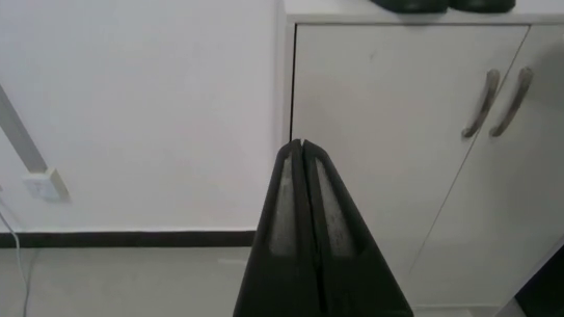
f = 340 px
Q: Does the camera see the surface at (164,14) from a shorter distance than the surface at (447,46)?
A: no
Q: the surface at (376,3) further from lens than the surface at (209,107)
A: no
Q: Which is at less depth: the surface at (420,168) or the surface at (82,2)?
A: Comparing how far the surface at (420,168) and the surface at (82,2) are from the camera, the nearer is the surface at (420,168).
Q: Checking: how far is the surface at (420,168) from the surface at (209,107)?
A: The vector from the surface at (420,168) to the surface at (209,107) has a length of 44.6 cm.
